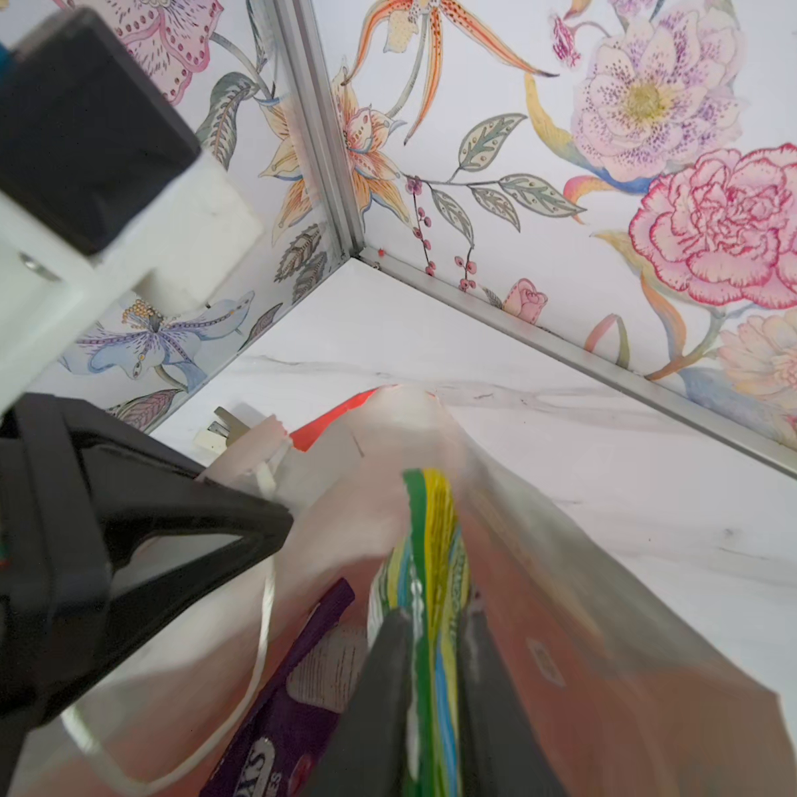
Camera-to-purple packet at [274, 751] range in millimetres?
Roughly 218 mm

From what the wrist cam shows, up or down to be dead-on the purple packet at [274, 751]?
Down

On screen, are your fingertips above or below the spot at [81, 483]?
Below

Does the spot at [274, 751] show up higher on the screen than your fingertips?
No

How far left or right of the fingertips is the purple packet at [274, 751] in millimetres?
77 mm to the left

